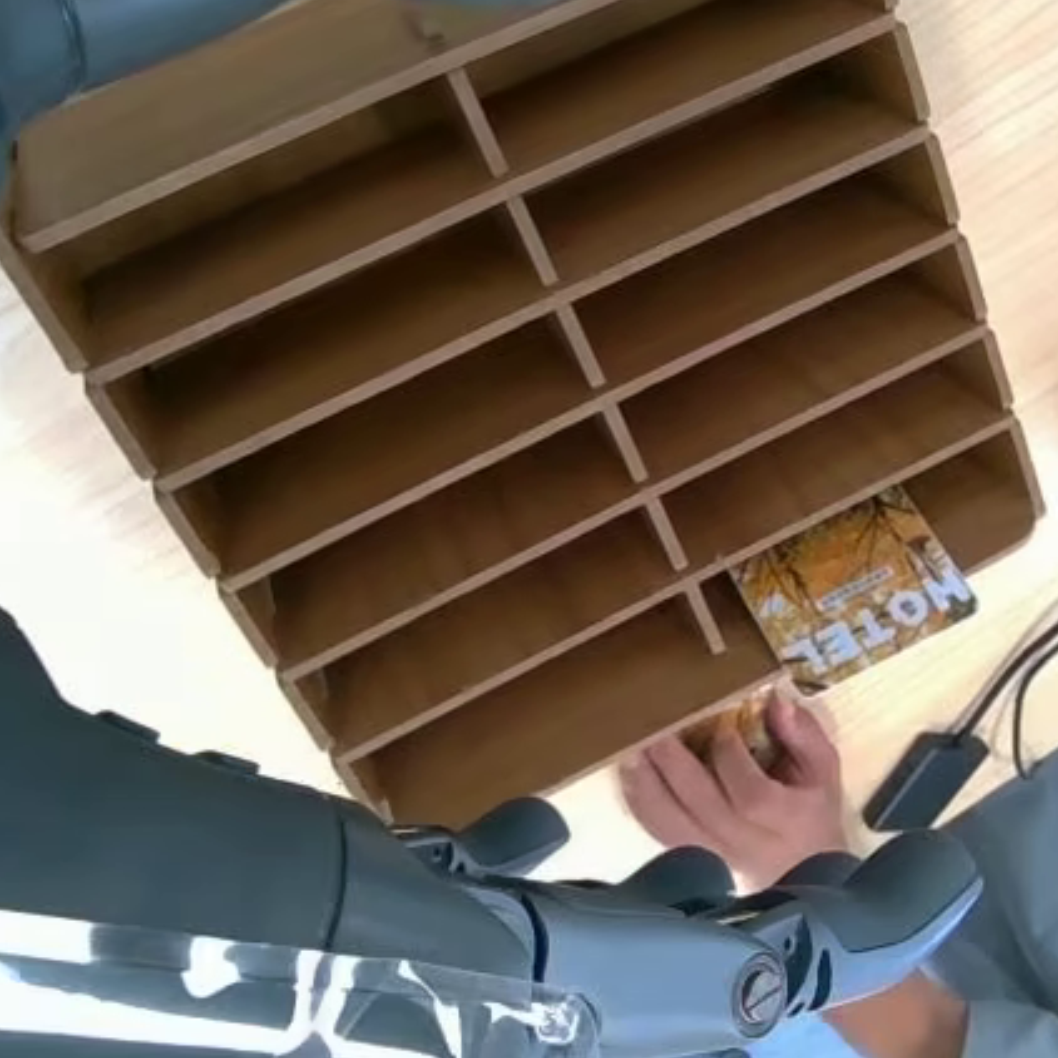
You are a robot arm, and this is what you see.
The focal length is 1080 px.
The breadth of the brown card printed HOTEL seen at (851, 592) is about 5.6 centimetres.
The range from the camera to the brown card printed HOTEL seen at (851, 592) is 29.6 centimetres.
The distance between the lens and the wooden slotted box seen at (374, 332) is 26.2 centimetres.
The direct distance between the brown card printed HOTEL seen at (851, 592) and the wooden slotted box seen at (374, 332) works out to 14.1 centimetres.
